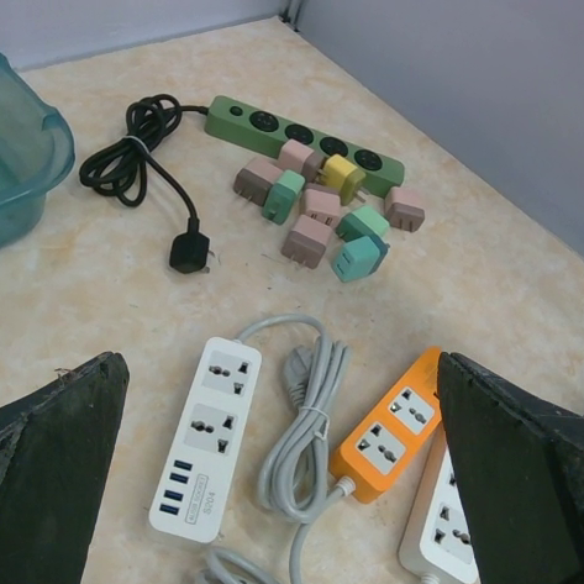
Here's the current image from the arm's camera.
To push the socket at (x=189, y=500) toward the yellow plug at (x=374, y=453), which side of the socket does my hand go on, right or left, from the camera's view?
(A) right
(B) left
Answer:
(B)
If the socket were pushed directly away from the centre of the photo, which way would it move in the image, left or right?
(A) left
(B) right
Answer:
(A)
